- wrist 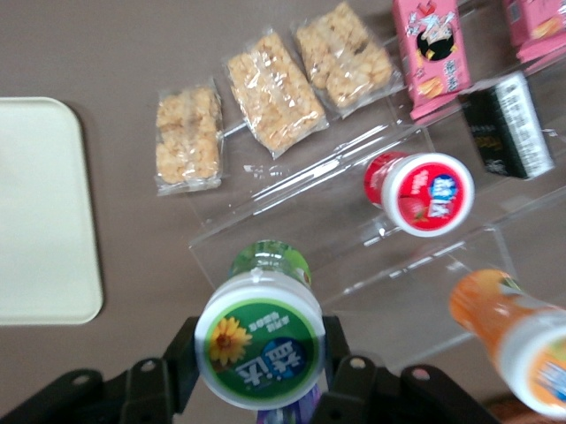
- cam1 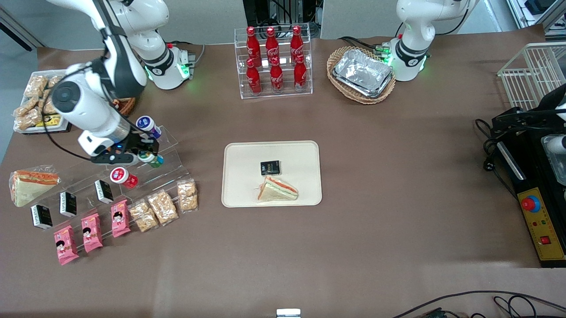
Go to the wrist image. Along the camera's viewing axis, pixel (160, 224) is 40.0 cm out.
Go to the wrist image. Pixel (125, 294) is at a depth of 41.8 cm.
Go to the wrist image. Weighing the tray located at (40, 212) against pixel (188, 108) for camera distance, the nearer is pixel (188, 108).
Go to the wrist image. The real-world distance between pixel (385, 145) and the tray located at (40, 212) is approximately 40.5 cm.
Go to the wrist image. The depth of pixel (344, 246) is 40.0 cm.
